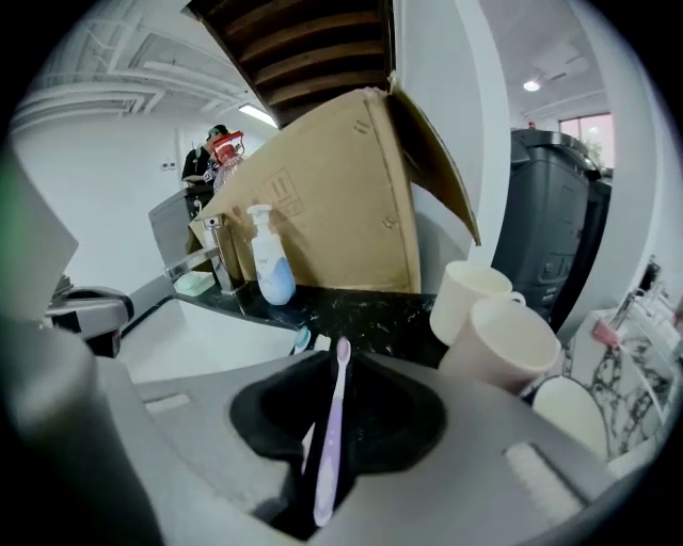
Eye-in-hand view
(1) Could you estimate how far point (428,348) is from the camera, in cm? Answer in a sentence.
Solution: In this image, the depth of point (428,348) is roughly 18.4 centimeters.
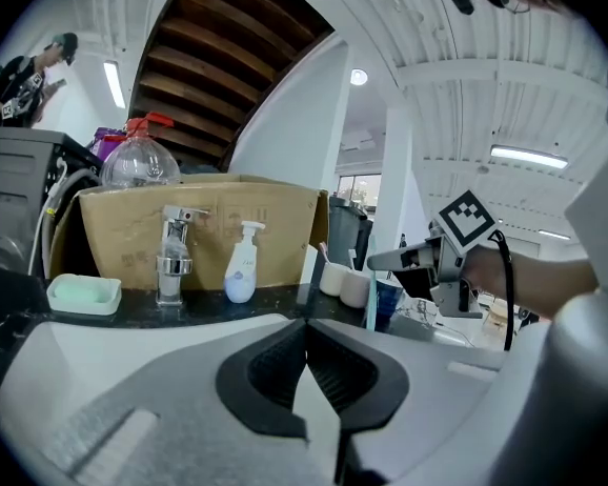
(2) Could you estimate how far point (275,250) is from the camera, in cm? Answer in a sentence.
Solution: In this image, the depth of point (275,250) is roughly 41.3 centimeters.
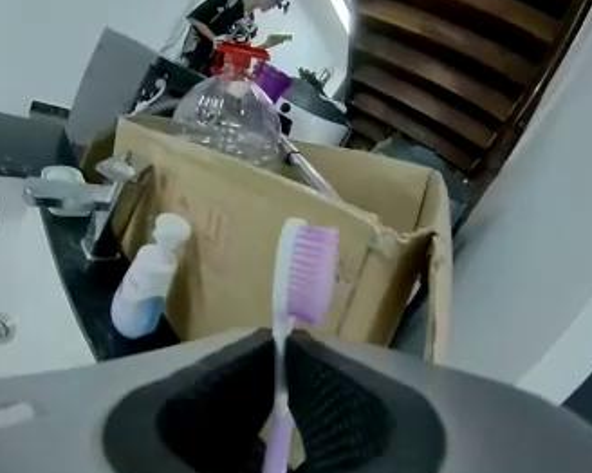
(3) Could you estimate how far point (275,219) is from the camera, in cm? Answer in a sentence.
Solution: In this image, the depth of point (275,219) is roughly 21.5 centimeters.
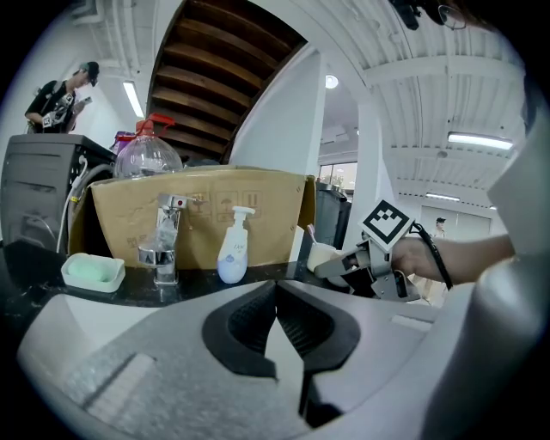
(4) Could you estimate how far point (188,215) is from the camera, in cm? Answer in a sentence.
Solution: In this image, the depth of point (188,215) is roughly 24.7 centimeters.
